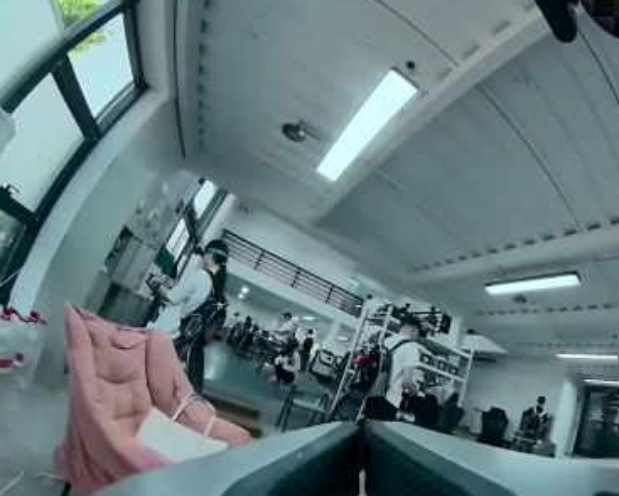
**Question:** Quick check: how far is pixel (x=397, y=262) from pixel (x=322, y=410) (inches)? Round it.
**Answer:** ~99 in

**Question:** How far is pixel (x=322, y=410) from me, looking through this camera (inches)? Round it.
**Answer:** It's 112 in away.

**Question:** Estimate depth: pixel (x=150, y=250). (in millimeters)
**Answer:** About 2603 mm from the camera.

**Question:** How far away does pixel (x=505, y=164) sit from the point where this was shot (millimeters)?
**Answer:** It's 1739 mm away.

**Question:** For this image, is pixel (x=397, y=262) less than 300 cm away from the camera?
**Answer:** Nope.

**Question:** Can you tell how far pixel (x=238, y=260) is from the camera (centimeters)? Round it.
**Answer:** It's 542 cm away.

